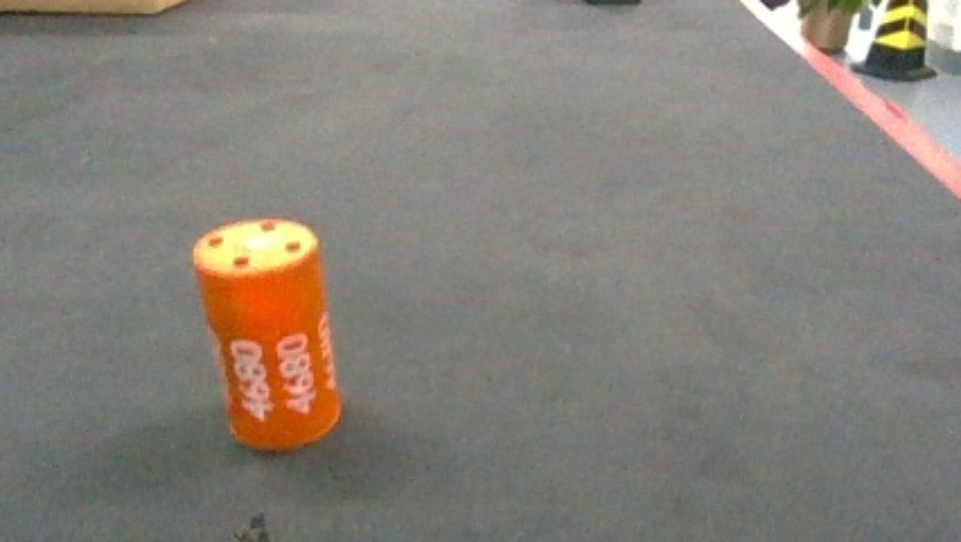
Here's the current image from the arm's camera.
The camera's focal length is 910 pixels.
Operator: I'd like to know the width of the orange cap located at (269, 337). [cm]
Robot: Roughly 4.3 cm.
